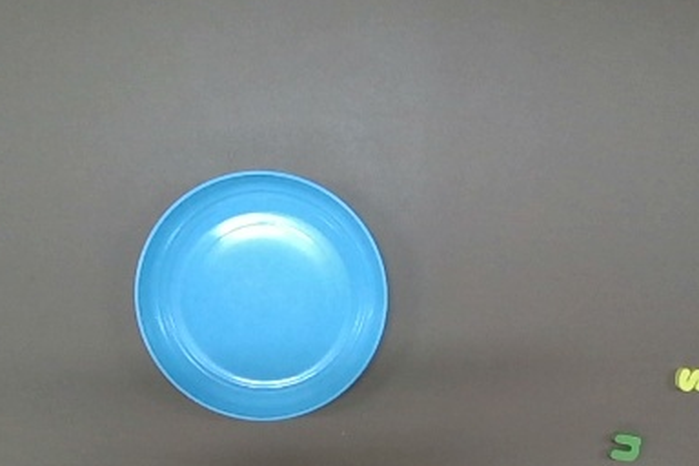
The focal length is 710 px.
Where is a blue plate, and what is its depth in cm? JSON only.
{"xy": [259, 272], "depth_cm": 57.2}
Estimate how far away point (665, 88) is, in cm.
57.2
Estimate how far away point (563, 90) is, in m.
0.569
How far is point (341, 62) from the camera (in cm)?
55.7
